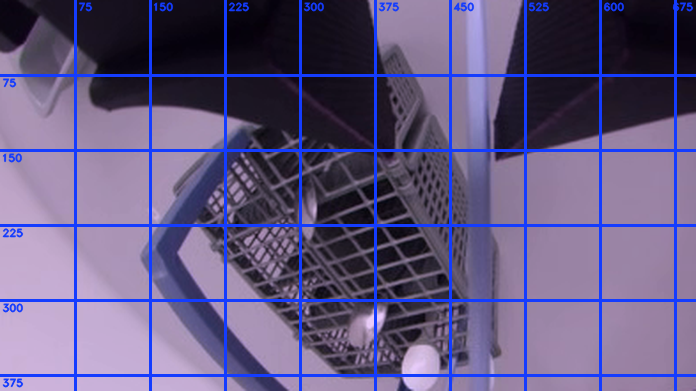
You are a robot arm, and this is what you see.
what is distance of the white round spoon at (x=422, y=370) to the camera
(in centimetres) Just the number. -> 25.6
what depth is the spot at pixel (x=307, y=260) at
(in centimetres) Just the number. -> 25.3
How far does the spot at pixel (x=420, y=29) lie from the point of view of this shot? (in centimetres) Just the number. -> 26.9
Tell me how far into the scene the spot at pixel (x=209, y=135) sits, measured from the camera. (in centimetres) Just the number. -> 37.9
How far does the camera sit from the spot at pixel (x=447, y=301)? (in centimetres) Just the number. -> 24.3
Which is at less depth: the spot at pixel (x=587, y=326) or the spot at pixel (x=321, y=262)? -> spot at pixel (x=321, y=262)
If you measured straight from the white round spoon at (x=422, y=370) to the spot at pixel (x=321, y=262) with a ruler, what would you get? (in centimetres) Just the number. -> 10.3
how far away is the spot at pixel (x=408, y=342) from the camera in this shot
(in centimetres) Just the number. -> 27.5
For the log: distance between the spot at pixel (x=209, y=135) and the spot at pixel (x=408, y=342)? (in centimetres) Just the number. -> 26.6
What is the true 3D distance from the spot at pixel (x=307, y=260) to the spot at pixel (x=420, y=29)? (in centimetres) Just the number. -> 17.8
